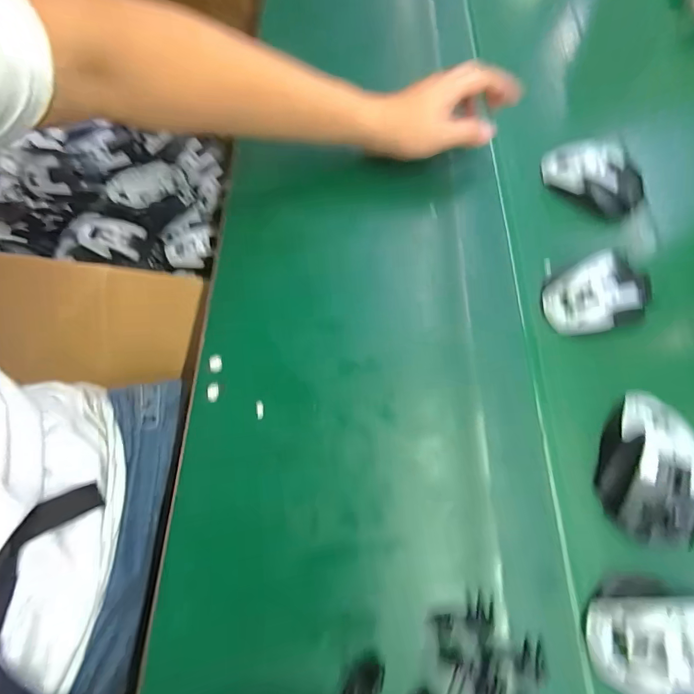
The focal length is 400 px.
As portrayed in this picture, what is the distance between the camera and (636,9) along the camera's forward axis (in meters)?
0.741

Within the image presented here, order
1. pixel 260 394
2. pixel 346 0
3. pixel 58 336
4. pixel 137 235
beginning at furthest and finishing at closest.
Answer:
pixel 346 0, pixel 137 235, pixel 58 336, pixel 260 394

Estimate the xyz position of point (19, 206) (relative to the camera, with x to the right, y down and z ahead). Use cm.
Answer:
(-46.8, -20.3, 59.5)

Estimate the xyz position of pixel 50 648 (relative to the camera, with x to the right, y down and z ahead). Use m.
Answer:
(-0.211, 0.215, 0.308)

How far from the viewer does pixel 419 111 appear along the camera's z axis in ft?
1.251

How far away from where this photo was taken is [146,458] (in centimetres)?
41.9

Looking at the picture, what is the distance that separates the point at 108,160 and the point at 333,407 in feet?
1.874

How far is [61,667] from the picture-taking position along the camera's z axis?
0.313 meters

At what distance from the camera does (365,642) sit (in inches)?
11.29

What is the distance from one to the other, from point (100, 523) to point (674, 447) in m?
0.472

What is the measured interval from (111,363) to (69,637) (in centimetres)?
28.9

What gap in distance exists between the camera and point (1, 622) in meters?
0.286

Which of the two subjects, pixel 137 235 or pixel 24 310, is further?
pixel 137 235

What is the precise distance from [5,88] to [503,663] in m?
0.470

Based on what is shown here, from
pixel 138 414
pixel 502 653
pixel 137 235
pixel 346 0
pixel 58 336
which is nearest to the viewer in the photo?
pixel 502 653

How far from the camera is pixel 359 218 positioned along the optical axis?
0.436 metres

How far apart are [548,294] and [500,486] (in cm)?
19.1

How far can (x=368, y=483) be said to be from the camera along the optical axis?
1.064ft

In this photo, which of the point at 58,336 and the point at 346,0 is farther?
the point at 346,0

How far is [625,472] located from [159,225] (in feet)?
2.331

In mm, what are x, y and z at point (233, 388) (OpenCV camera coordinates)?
(-99, 36, 362)

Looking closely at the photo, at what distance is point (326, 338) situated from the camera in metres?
0.378

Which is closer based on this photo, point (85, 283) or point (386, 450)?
point (386, 450)
